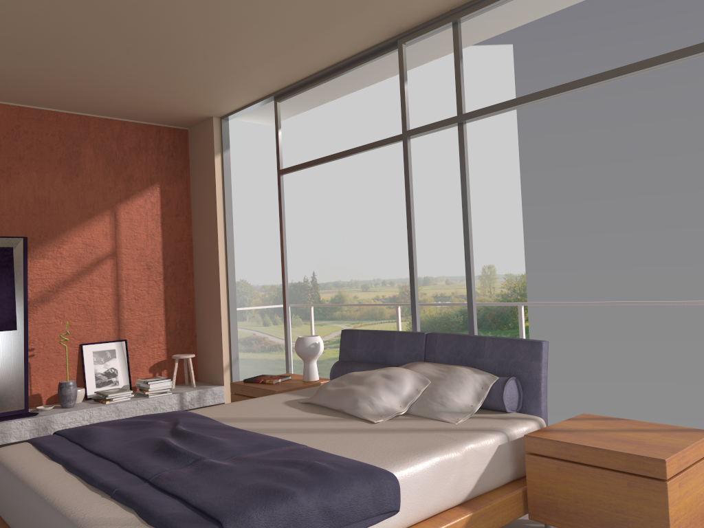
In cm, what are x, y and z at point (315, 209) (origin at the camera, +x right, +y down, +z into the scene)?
(-142, -211, 2353)

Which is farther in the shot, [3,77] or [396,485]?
[3,77]

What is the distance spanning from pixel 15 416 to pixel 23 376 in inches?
13.6

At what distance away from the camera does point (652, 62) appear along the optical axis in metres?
3.24

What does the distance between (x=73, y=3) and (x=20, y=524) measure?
3093 millimetres

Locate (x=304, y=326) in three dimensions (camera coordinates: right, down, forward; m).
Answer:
(-1.81, 2.39, 23.37)

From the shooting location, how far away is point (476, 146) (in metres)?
23.8

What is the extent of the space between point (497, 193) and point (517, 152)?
181 cm

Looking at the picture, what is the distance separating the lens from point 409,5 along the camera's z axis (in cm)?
412

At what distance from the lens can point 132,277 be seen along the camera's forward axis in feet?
21.2

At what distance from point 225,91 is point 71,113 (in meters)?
1.69

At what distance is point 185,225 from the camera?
691cm

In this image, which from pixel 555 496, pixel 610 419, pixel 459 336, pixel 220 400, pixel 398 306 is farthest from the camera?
pixel 220 400

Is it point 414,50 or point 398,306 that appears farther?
point 398,306

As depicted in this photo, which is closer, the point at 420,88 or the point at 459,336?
the point at 459,336

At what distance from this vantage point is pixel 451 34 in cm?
467

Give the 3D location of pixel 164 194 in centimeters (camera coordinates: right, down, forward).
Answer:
(-208, -77, 676)

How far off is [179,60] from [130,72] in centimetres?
51

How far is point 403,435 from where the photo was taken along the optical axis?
114 inches

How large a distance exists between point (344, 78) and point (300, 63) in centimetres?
56

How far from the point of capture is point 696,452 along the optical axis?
255cm

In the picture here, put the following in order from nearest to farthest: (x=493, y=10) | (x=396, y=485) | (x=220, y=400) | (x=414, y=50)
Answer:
1. (x=396, y=485)
2. (x=493, y=10)
3. (x=414, y=50)
4. (x=220, y=400)

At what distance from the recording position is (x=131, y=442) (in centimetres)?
289
